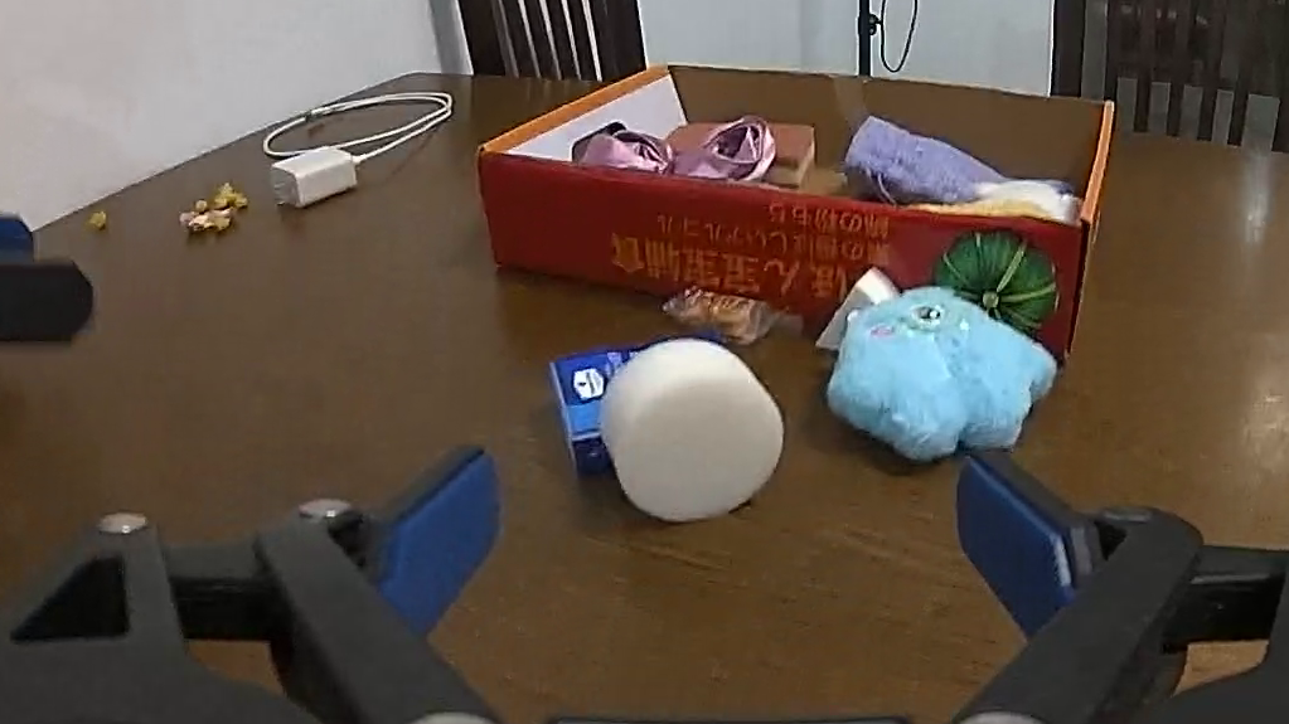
Q: I want to know how far the red cardboard box is from the camera.
A: Close to 47.7cm.
Q: I want to know how far the white foam cylinder is from the camera.
A: Close to 31.4cm.
Q: I want to know how far the fluffy light-blue plush toy is from the camera.
A: Close to 35.6cm.
